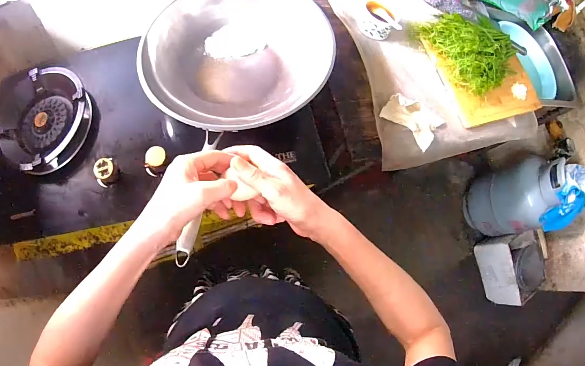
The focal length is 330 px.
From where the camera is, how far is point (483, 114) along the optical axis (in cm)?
70.2

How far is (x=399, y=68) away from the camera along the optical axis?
2.323 ft

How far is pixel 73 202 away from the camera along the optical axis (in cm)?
54.8

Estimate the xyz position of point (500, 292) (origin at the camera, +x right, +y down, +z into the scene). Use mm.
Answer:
(1021, 507, 1290)

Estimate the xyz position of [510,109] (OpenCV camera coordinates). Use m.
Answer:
(0.600, -0.199, 0.736)

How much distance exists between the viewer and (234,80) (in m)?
0.611

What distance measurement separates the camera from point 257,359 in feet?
0.755

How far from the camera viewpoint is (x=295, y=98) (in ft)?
1.731

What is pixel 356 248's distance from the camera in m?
0.365

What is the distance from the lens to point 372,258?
0.364 m

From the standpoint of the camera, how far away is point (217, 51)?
0.628 metres

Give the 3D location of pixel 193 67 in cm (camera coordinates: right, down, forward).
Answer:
(-19.3, -23.4, 61.1)

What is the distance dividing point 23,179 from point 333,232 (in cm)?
61.1

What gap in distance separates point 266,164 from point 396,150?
372 millimetres

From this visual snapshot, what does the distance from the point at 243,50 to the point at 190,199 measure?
0.438 meters
